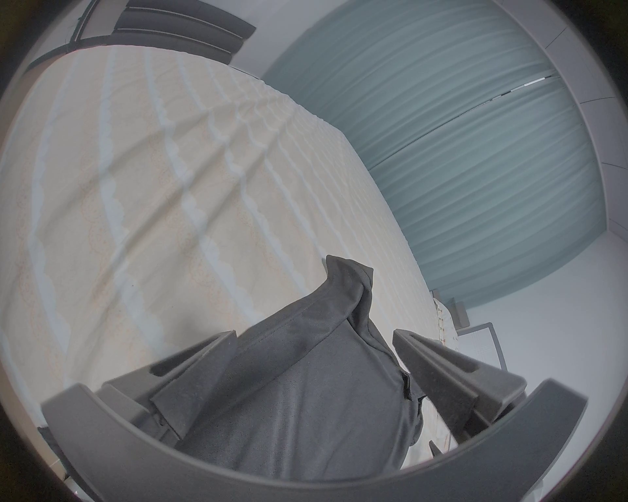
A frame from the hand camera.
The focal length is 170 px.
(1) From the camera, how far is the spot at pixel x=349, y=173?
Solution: 0.62m.
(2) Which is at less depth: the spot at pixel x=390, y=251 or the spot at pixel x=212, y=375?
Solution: The spot at pixel x=212, y=375.
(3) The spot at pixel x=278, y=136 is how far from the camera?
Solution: 0.31m.
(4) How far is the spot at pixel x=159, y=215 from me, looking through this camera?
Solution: 0.11m.
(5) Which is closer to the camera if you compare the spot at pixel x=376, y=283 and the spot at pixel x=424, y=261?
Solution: The spot at pixel x=376, y=283.
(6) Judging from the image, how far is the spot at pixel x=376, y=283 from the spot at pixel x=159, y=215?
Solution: 0.40m.
